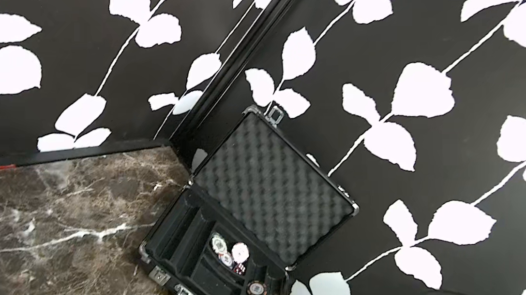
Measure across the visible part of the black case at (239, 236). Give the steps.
Actual size ≈ 29.8 cm
Opposite edges: (184, 187), (287, 280)
Apparent size = √((287 − 184)² + (280 − 187)²) = 139 px
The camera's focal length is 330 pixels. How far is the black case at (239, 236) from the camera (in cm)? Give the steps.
Depth = focal length × actual size ÷ apparent size = 330 × 29.8 ÷ 139 = 70.7 cm
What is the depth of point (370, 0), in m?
0.637
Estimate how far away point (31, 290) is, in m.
0.409
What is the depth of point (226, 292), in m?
0.605
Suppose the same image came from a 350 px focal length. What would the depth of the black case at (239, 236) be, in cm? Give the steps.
Depth = focal length × actual size ÷ apparent size = 350 × 29.8 ÷ 139 = 75.0 cm
